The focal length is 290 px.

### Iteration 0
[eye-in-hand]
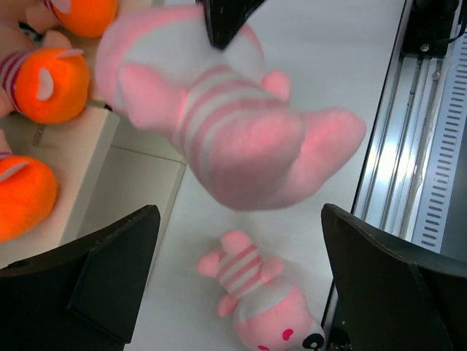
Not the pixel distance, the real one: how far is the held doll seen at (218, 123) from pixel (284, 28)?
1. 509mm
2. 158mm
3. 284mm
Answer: 1

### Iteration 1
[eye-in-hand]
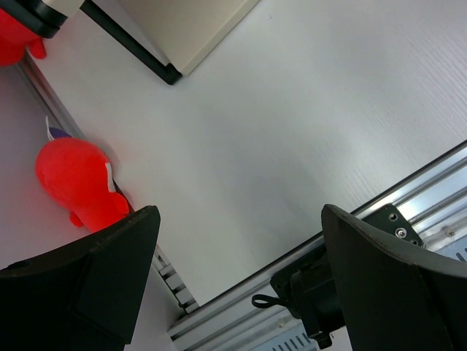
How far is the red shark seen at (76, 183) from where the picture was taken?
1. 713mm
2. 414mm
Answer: 2
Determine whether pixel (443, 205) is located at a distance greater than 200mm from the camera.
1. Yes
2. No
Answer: 1
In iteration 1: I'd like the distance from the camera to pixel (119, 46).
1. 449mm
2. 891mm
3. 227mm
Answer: 1
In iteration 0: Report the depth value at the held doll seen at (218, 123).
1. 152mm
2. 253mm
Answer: 1
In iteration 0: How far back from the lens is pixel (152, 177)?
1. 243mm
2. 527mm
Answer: 2
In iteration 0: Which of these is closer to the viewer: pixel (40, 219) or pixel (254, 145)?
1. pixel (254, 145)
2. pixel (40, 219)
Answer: 1
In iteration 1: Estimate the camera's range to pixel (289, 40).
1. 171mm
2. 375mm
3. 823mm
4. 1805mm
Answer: 2
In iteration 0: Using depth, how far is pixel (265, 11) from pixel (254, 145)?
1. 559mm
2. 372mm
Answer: 1
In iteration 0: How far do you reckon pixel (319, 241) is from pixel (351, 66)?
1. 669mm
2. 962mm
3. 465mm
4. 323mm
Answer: 4
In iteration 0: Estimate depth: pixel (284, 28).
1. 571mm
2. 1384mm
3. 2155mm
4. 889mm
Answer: 1
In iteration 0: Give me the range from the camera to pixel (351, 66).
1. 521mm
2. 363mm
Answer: 1
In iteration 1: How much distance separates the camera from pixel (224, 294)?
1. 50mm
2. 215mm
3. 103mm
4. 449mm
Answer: 4
